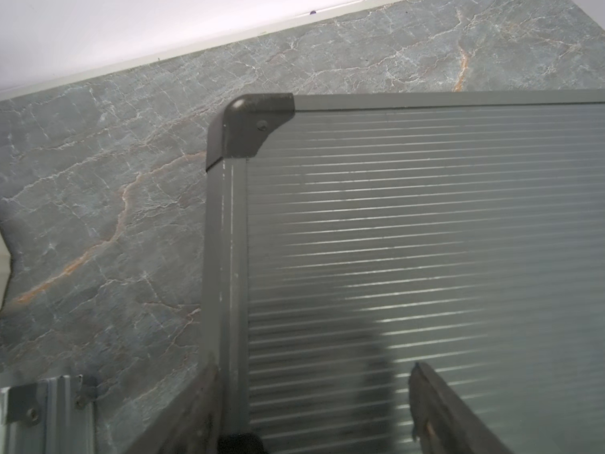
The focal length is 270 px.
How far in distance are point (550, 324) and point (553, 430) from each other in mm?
38

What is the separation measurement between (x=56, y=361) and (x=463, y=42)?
19.72 inches

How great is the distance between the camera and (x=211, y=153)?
136mm

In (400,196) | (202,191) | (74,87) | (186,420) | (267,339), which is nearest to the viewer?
(186,420)

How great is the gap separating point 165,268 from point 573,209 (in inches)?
10.43

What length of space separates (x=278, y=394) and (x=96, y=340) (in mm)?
173

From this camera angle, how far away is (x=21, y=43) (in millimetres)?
273

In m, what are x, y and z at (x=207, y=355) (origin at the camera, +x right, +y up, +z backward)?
(-0.035, -0.044, -0.100)

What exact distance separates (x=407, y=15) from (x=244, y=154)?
13.76 inches

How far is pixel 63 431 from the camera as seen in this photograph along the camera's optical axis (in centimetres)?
15.5

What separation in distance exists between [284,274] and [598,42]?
1.738 ft

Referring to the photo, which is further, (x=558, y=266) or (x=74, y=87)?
(x=74, y=87)

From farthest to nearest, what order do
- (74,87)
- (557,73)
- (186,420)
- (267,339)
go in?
1. (557,73)
2. (74,87)
3. (267,339)
4. (186,420)

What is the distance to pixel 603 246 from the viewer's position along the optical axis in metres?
0.128

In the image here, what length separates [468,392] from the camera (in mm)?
102

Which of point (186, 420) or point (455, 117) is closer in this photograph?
point (186, 420)

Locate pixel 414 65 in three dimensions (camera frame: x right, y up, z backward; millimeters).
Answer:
(131, 177, -312)

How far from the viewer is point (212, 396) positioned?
86mm

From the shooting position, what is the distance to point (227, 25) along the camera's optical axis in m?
0.316

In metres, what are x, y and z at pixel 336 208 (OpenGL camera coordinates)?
(0.016, 0.008, -0.125)

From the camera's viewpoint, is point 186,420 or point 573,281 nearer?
point 186,420

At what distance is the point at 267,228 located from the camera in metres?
0.120

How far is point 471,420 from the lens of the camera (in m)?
0.067
